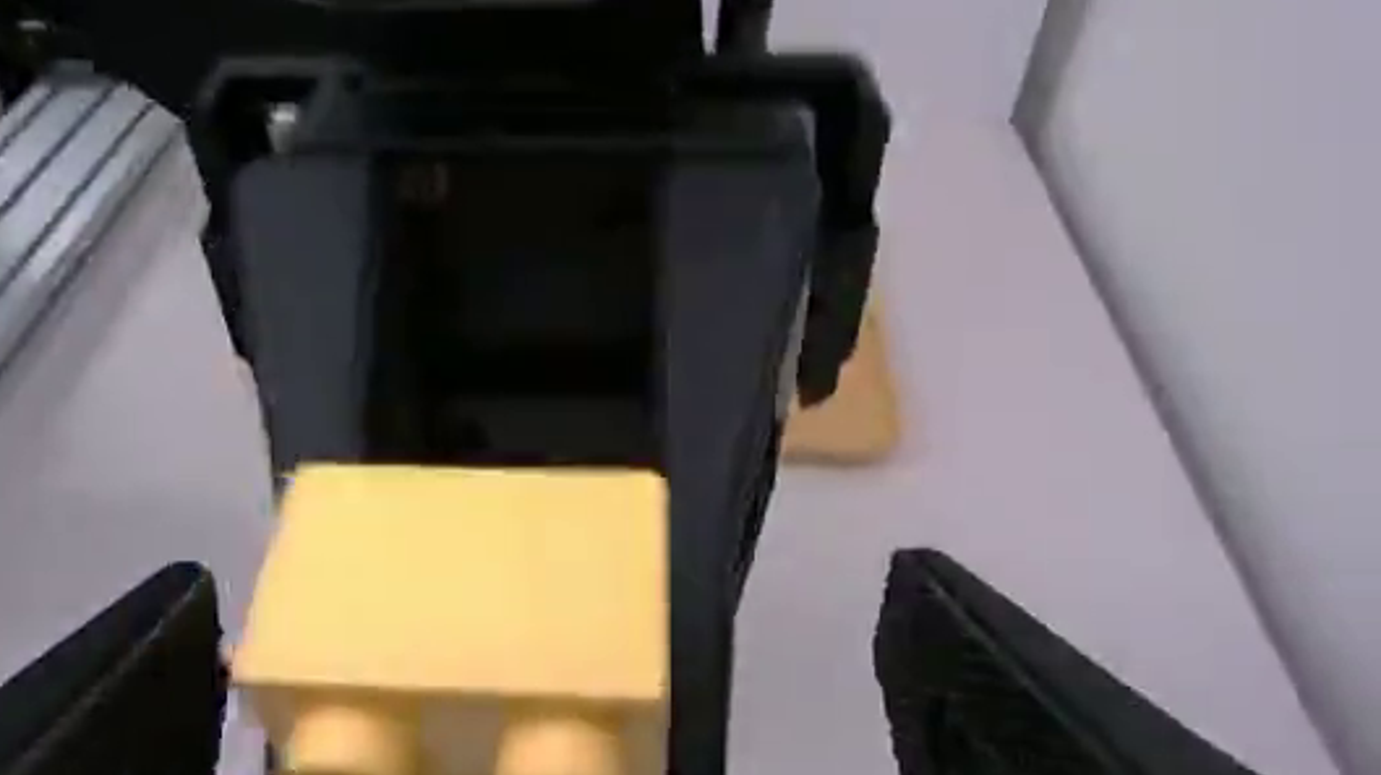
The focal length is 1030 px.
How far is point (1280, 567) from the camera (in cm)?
51.6
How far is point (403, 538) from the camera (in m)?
0.082
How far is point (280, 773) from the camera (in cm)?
7.3
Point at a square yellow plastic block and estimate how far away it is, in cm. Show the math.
Pixel: (473, 606)
Edges: (236, 652), (667, 660)
Apparent span = √((667 − 236)² + (660 − 652)²) = 431 px
Physical span ≈ 3.2 cm
Distance = focal length × physical span / apparent span = 1030 × 3.2 / 431 = 7.6 cm
